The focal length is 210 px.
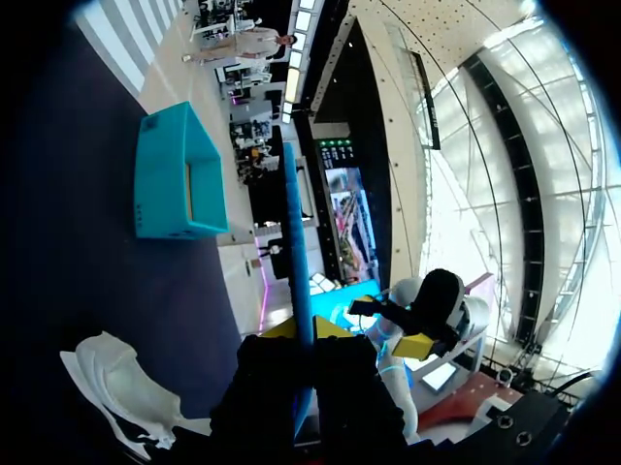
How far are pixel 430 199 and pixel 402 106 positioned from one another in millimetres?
2797

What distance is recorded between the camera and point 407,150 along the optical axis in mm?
5056

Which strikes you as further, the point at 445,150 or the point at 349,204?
the point at 349,204

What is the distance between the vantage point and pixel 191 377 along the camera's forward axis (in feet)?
1.230

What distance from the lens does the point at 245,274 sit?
530.3cm

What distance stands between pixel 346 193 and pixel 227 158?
403.5 cm

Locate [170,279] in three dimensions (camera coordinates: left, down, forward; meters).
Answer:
(0.360, 0.109, 0.440)

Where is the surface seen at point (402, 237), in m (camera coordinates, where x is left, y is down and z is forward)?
(-2.837, 0.009, 5.779)

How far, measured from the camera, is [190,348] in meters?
0.435

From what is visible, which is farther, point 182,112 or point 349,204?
point 349,204

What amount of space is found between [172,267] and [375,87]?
677.4 centimetres

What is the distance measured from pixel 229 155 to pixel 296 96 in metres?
3.324

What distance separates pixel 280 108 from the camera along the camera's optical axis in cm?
627.4

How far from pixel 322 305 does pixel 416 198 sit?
5.258 meters

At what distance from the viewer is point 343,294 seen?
1.638m

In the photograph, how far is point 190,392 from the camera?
33.4cm

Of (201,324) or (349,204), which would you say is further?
(349,204)

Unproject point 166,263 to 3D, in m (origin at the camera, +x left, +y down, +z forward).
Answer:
(0.368, 0.069, 0.437)

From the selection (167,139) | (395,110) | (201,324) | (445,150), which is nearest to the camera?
(167,139)

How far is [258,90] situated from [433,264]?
770.8 cm

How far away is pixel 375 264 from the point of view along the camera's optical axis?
22.513ft

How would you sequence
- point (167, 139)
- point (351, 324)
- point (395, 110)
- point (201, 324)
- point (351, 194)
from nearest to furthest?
point (167, 139) < point (201, 324) < point (351, 324) < point (395, 110) < point (351, 194)

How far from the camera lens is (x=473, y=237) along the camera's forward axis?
3.577m
